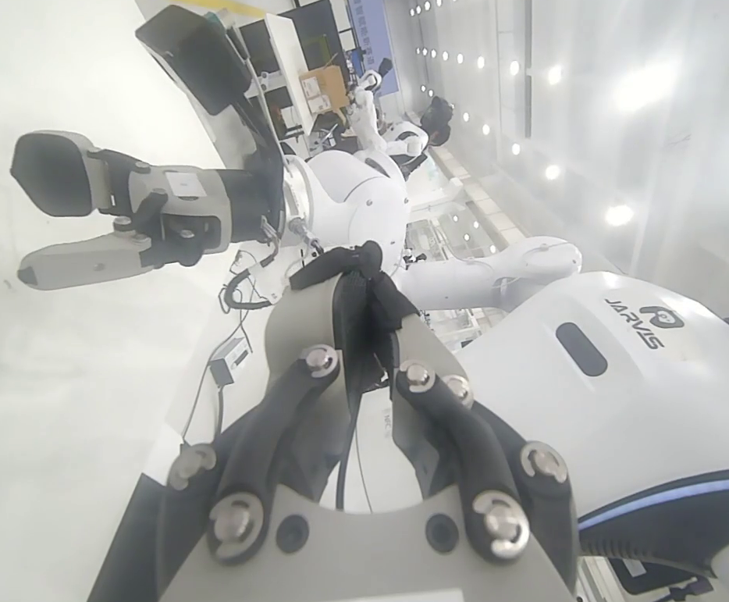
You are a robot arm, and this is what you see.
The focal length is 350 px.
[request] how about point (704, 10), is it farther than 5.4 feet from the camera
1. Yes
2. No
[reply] 1
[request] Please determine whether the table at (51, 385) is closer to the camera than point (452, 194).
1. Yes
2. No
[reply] 1
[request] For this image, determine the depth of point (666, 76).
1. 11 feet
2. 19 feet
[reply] 1
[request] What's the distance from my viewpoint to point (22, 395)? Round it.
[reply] 1 foot
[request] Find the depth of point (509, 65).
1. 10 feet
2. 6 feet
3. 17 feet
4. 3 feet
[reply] 3
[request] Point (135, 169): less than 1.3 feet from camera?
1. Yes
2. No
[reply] 1
